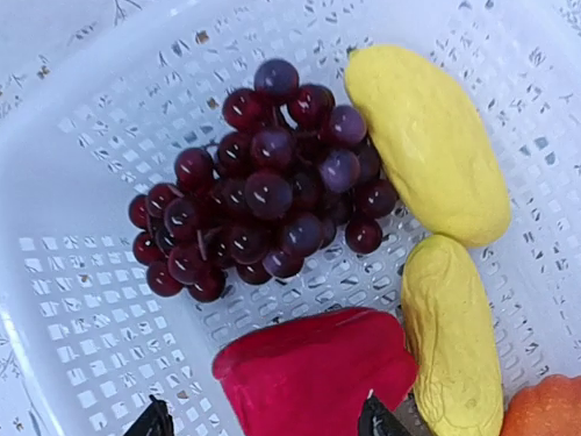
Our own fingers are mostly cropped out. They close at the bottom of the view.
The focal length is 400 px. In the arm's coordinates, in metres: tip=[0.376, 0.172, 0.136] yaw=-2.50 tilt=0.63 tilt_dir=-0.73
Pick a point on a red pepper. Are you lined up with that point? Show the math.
Red pepper: pixel (299, 378)
Going straight down, the gripper lands at: (284, 369)
Offset right in the picture ≈ 0.006 m
Offset up in the picture ≈ -0.004 m
Picture right, in the arm's axes = (cos(yaw), sin(yaw)) = (cos(-2.50), sin(-2.50)) = (-0.801, -0.598)
Picture up, in the arm's axes = (-sin(yaw), cos(yaw)) = (0.598, -0.801)
Move = offset right × picture right + offset up × picture up = 0.006 × (-0.801, -0.598) + (-0.004) × (0.598, -0.801) = (-0.007, 0.000) m
Goal = tip + move = (0.376, 0.172) + (-0.007, 0.000) = (0.369, 0.172) m
Distance to move = √((-0.007)² + 0.000²) = 0.007 m
Lined up (within 0.02 m)? 0.007 < 0.02, so yes
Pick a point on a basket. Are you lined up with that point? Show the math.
Basket: pixel (100, 344)
Going straight down, the gripper lands at: (284, 369)
Offset right in the picture ≈ -0.082 m
Offset up in the picture ≈ 0.007 m
Picture right, in the arm's axes = (cos(yaw), sin(yaw)) = (cos(-2.50), sin(-2.50)) = (-0.801, -0.598)
Picture up, in the arm's axes = (-sin(yaw), cos(yaw)) = (0.598, -0.801)
Move = offset right × picture right + offset up × picture up = -0.082 × (-0.801, -0.598) + 0.007 × (0.598, -0.801) = (0.070, 0.043) m
Goal = tip + move = (0.376, 0.172) + (0.070, 0.043) = (0.446, 0.215) m
Distance to move = √(0.070² + 0.043²) = 0.082 m
Lined up (within 0.02 m)? 0.082 ≥ 0.02, so no
